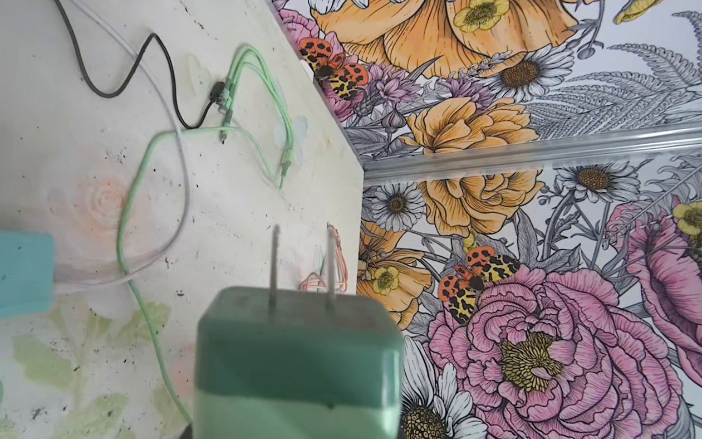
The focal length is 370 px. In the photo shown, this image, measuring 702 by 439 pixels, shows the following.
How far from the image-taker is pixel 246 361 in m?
0.07

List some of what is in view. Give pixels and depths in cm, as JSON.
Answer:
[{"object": "mint-green plug", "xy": [290, 399], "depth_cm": 6.9}]

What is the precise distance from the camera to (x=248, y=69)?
1.408 feet

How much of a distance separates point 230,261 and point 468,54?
47.3cm

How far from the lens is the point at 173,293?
300mm

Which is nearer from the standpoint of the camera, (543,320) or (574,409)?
(574,409)

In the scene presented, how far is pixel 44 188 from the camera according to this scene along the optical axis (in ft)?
0.67

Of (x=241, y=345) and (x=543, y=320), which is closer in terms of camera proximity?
(x=241, y=345)

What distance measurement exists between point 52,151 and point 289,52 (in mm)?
385

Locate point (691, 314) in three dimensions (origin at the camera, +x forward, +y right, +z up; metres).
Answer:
(0.677, 0.520, -0.140)

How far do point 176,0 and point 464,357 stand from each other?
0.70 metres

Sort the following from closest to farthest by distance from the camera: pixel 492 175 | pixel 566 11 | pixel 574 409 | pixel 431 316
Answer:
pixel 566 11 < pixel 574 409 < pixel 431 316 < pixel 492 175

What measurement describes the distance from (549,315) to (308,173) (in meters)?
0.50

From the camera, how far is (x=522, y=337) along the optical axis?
729 mm

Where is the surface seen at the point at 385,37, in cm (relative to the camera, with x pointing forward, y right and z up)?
(58.4, 4.6, 25.5)

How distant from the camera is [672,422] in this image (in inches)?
25.05

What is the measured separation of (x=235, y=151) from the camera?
39.7 cm

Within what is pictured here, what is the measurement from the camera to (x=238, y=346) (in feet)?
0.22
